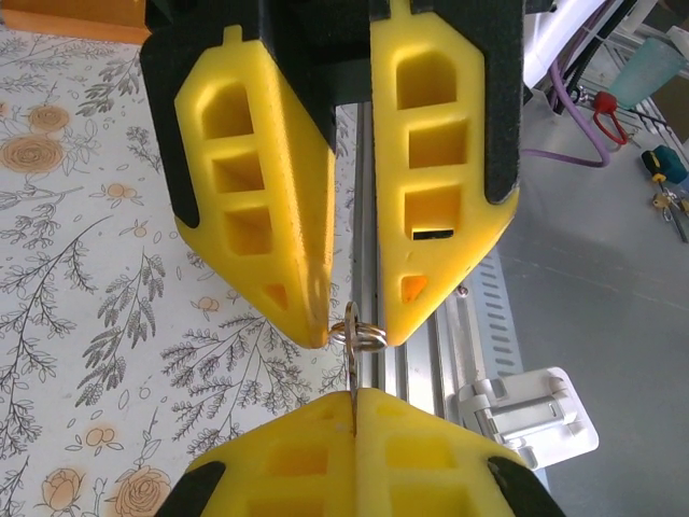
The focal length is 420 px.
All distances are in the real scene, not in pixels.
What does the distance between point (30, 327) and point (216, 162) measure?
0.238 metres

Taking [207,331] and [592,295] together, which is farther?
[592,295]

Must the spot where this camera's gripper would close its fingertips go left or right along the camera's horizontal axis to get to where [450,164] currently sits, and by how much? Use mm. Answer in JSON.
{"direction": "right", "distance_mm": 19}

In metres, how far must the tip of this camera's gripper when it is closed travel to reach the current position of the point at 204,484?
0.041

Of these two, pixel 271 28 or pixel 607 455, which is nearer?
pixel 271 28

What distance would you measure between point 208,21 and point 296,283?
0.054 metres

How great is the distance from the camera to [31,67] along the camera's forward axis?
1.163 ft

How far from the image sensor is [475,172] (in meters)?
0.076

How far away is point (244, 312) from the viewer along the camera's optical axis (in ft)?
0.976

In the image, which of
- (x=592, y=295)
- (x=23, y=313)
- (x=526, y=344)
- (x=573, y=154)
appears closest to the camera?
(x=23, y=313)

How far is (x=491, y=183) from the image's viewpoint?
0.247ft

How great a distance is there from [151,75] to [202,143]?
0.017 m

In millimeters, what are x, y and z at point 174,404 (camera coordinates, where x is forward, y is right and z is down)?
(250, -104, 87)

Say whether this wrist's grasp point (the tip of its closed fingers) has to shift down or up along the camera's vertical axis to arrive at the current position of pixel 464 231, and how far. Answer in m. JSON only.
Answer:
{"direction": "up", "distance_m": 0.040}

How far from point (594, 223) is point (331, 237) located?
0.504 metres

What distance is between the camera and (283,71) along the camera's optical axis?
85 mm

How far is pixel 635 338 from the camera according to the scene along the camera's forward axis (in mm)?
421

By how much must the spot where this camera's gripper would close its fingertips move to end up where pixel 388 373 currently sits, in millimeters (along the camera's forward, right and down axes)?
(215, 28, 50)

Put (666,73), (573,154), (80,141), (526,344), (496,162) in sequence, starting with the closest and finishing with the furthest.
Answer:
1. (496,162)
2. (80,141)
3. (526,344)
4. (573,154)
5. (666,73)

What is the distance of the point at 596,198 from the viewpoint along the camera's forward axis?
54.5 cm

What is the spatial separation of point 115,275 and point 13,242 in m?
0.066

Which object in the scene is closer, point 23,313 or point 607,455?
point 23,313

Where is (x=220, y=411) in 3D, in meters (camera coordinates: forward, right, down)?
(0.256, -0.079, 0.094)

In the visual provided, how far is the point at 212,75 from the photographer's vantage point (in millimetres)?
80

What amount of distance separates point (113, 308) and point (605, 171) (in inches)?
24.99

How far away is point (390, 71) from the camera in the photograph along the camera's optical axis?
7.4cm

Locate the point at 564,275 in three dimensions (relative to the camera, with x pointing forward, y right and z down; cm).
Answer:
(43.8, 22.7, 1.7)
